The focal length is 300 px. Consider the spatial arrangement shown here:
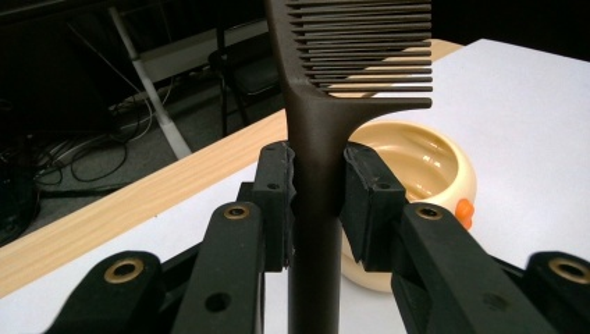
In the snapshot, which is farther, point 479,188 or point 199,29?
point 199,29

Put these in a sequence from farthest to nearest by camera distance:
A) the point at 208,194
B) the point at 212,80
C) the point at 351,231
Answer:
the point at 212,80
the point at 208,194
the point at 351,231

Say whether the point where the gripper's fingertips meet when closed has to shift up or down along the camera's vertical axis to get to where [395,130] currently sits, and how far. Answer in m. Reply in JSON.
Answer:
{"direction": "up", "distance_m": 0.030}

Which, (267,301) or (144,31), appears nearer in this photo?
(267,301)

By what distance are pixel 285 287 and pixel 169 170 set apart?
0.800 ft

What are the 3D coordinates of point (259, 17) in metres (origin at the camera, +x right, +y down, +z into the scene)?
(-0.106, -0.446, 0.896)

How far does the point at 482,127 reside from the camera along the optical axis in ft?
1.17

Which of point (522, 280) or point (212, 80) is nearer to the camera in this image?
point (522, 280)

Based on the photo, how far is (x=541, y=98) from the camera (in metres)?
0.39

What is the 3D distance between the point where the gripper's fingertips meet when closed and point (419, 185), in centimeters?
16.6

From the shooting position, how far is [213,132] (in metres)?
1.60

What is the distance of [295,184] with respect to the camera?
0.10 meters

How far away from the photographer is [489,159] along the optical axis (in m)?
0.32

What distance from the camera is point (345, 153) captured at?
100 millimetres

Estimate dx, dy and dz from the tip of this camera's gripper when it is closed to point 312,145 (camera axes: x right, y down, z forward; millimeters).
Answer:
(-4, -9, -12)

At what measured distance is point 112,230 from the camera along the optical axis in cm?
33.9

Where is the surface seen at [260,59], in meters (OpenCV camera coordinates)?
(-0.129, -0.407, 1.136)

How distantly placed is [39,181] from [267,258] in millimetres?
1850

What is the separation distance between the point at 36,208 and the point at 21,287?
1390 millimetres

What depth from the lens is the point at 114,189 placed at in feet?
4.45

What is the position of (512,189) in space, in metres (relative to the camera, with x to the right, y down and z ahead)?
(0.208, 0.022, 0.287)

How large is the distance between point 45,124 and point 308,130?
1.87 metres

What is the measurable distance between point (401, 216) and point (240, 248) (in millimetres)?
41

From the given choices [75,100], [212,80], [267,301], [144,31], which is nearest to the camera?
[267,301]

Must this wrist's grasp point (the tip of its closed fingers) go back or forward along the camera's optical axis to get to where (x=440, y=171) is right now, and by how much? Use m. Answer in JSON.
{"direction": "forward", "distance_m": 0.108}

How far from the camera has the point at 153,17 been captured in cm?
164.1

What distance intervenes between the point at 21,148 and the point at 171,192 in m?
1.65
